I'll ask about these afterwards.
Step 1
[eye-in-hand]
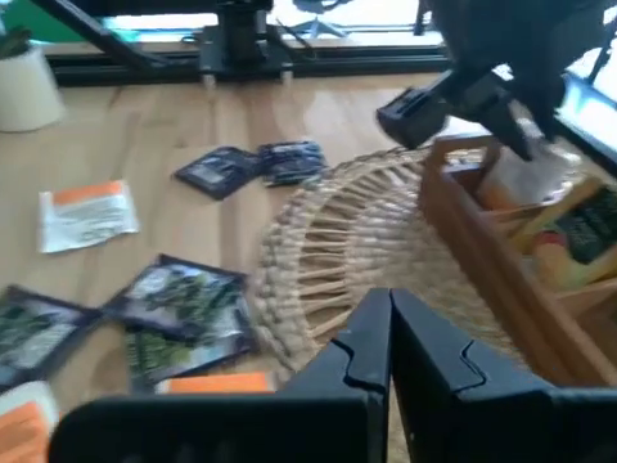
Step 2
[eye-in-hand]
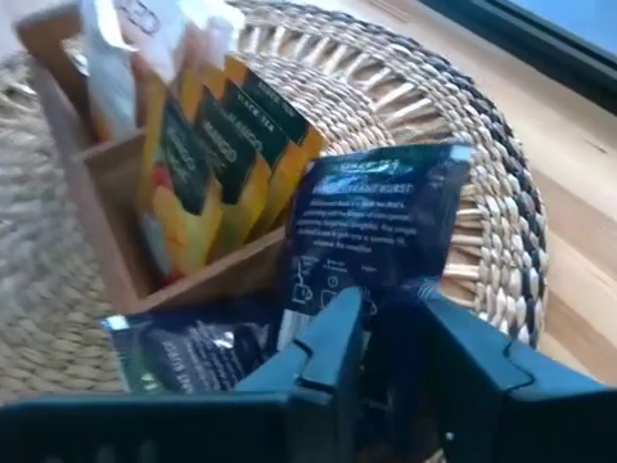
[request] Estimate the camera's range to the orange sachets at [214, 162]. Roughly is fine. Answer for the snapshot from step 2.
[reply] 16 centimeters
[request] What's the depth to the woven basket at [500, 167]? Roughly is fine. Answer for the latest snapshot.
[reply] 21 centimeters
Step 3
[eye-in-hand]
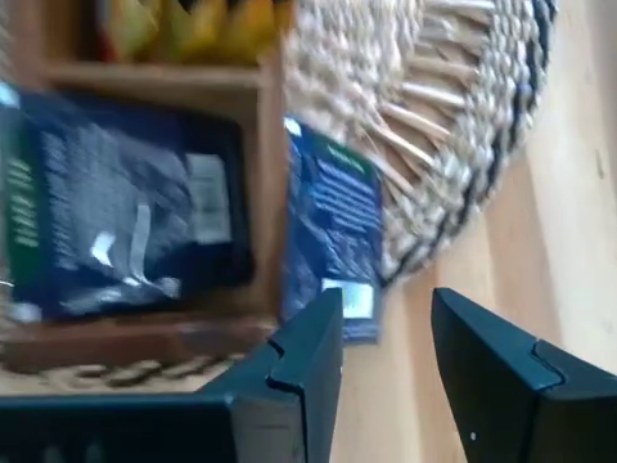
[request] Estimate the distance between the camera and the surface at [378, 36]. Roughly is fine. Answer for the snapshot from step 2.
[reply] 29 centimeters
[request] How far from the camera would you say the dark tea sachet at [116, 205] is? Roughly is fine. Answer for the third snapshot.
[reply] 13 centimeters
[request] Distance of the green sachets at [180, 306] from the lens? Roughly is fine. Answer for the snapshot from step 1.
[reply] 29 centimeters
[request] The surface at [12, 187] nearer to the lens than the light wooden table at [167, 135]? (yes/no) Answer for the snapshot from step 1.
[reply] Yes
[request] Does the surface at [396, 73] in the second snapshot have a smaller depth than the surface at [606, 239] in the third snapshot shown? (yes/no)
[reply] No
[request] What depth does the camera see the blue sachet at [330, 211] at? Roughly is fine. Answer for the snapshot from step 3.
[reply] 15 centimeters
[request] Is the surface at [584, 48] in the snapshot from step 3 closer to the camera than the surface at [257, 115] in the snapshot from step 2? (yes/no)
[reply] No
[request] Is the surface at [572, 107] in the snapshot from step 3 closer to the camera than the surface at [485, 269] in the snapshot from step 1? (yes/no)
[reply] Yes
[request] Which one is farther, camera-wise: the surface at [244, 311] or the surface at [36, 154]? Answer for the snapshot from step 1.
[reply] The surface at [36, 154]
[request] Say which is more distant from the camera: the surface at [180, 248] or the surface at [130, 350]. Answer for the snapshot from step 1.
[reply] The surface at [180, 248]
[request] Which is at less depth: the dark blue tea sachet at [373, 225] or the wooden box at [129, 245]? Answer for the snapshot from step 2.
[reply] The dark blue tea sachet
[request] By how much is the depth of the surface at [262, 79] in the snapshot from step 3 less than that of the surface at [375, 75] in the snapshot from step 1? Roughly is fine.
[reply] 49 centimeters
